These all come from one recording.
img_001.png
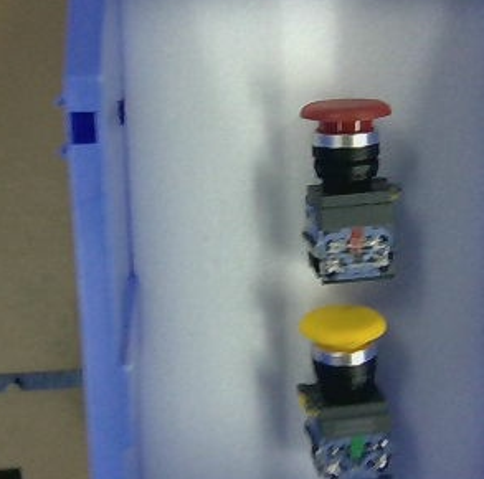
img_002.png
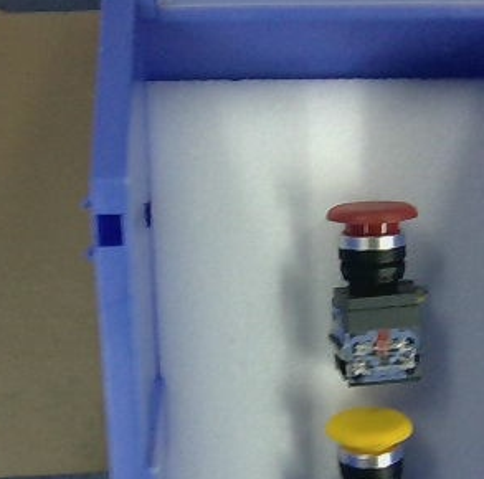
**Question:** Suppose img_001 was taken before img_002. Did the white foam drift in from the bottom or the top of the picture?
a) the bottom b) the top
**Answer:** b

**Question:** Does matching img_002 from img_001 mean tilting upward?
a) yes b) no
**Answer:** a

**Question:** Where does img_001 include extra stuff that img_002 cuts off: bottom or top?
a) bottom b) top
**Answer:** a

